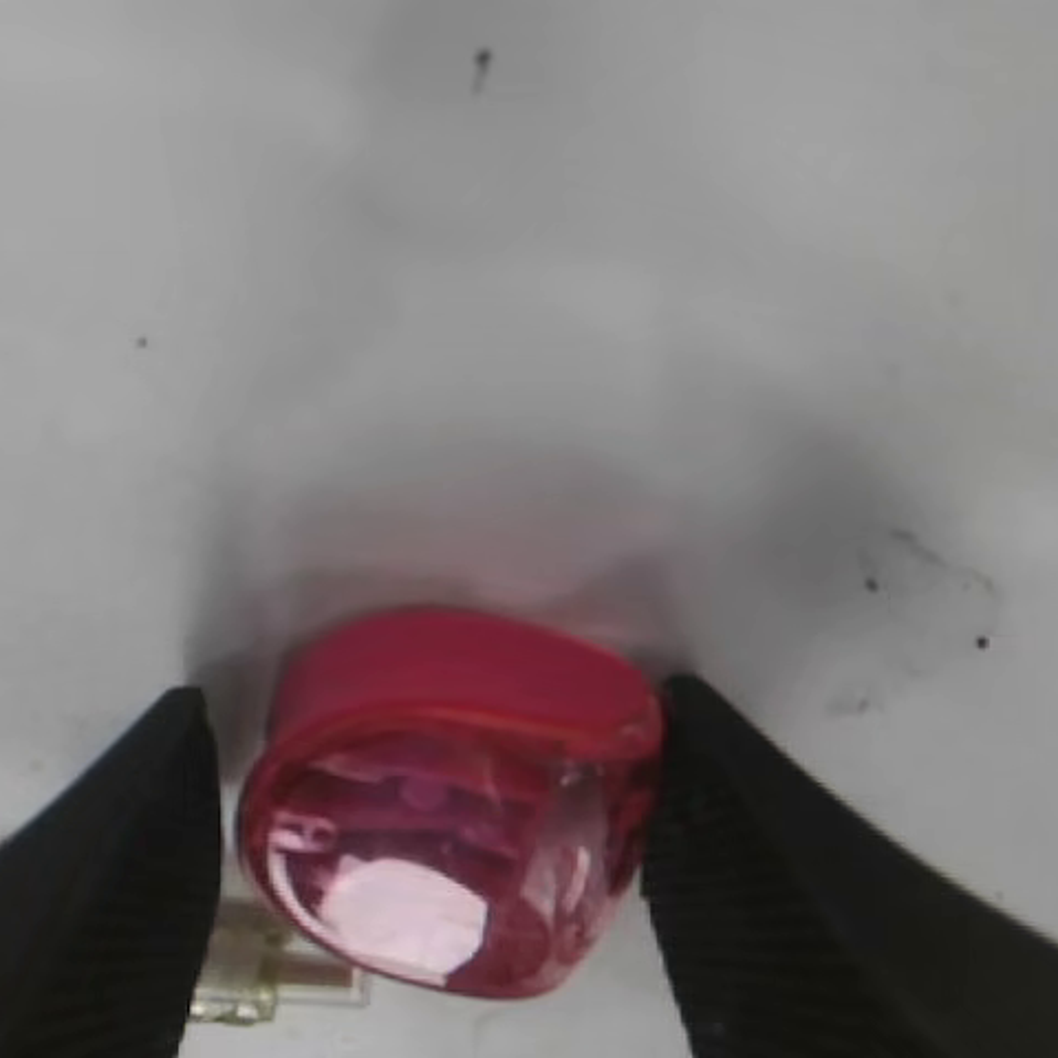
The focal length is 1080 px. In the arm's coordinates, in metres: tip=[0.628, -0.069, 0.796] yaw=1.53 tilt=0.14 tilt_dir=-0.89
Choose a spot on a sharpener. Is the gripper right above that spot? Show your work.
Sharpener: at (441, 805)
Going straight down, the gripper lands at: (424, 714)
Gap right in the picture ~ 0.003 m
Gap up in the picture ~ 0.003 m
Picture right, in the arm's axes = (cos(yaw), sin(yaw)) = (cos(1.53), sin(1.53)) = (0.041, 0.999)
Picture up, in the arm's axes = (-sin(yaw), cos(yaw)) = (-0.999, 0.041)
Move = gap right * picture right + gap up * picture up = 0.003 * (0.041, 0.999) + 0.003 * (-0.999, 0.041) = (-0.003, 0.003) m
Target = tip + move = (0.628, -0.069) + (-0.003, 0.003) = (0.625, -0.066) m
Distance to move = sqrt((-0.003)**2 + 0.003**2) = 0.004 m
Lined up (within 0.02 m)? 0.004 < 0.02, so yes
